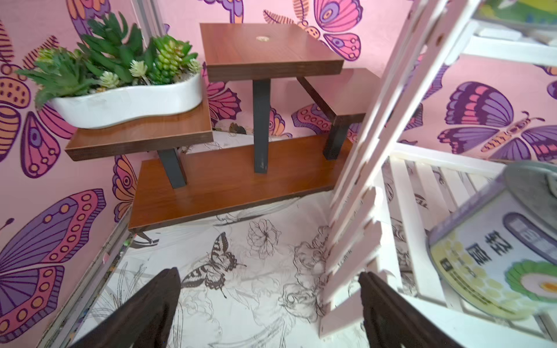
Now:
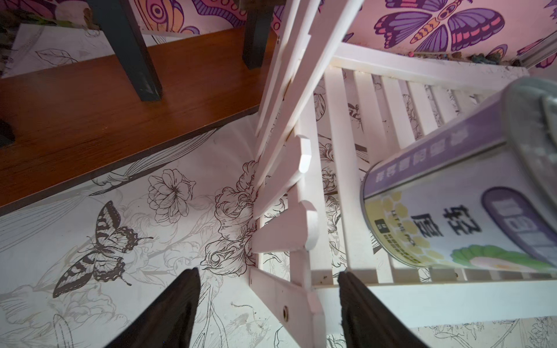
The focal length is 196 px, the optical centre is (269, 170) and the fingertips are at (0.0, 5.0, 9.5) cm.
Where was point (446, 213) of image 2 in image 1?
[487, 239]
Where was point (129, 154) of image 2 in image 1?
[240, 203]
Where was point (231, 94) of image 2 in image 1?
[313, 175]
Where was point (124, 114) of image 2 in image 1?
[242, 178]
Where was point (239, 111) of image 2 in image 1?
[318, 187]
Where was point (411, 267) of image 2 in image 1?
[486, 314]
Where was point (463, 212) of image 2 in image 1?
[496, 235]
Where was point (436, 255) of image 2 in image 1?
[496, 285]
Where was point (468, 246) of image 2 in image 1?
[511, 265]
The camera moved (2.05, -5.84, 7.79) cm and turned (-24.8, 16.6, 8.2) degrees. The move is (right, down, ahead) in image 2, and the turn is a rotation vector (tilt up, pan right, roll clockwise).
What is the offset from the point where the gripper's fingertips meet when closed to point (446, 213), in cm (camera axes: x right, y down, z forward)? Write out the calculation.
Same point in image 1: (487, 239)
Lens distortion: small
Without the rotation = (487, 239) rotated by (24.8, -16.6, -8.2) degrees = (387, 125)
Shift in y = 125 - 213 = -88 px
Pixels from centre = 125 - 170 = -45 px
Depth = (focal length * move down - pixels from centre * move ahead) / shift = (196 * (-5.84) - (-45) * 7.79) / (-88) = (-1144.64 - (-350.55)) / (-88) = -794.09 / (-88) = 9.0 cm
Right of the camera ~ 8.2 cm
Down from the camera ~ 1.8 cm
Offset = (right, down, depth) - fingertips = (8.2, 1.8, 9.0) - (0.0, 5.0, 9.5) = (8.2, -3.2, -0.5) cm
Between the fingers? no
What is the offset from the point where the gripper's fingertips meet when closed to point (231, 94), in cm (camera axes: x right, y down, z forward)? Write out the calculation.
Same point in image 1: (313, 175)
Lens distortion: small
Without the rotation = (313, 175) rotated by (24.8, -16.6, -8.2) degrees = (250, 83)
Shift in x = 250 - 231 = 19 px
Pixels from centre = 250 - 269 = -19 px
Depth = (focal length * move right - pixels from centre * move ahead) / shift = (196 * 2.05 - (-19) * 7.79) / 19 = (401.8 - (-148.01)) / 19 = 549.81 / 19 = 28.9 cm
Right of the camera ~ -5.7 cm
Down from the camera ~ -10.5 cm
Offset = (right, down, depth) - fingertips = (-5.7, -10.5, 28.9) - (0.0, 5.0, 9.5) = (-5.7, -15.5, 19.4) cm
Between the fingers? no
